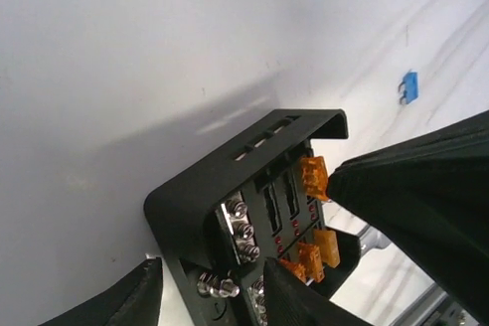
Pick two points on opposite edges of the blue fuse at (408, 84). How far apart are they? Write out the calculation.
Actual span ~ 2.1 cm
Opposite edges: (408, 72), (408, 103)
Span in pixels = 103 - 72 = 31 px
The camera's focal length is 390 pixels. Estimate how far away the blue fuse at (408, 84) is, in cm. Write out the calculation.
Distance = focal length * actual span / span in pixels = 390 * 2.1 / 31 = 26.4 cm
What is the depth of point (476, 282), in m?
0.126
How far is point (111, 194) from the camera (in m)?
0.134
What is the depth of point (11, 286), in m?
0.118
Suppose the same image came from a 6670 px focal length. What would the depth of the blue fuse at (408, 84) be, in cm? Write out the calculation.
Distance = focal length * actual span / span in pixels = 6670 * 2.1 / 31 = 451.8 cm
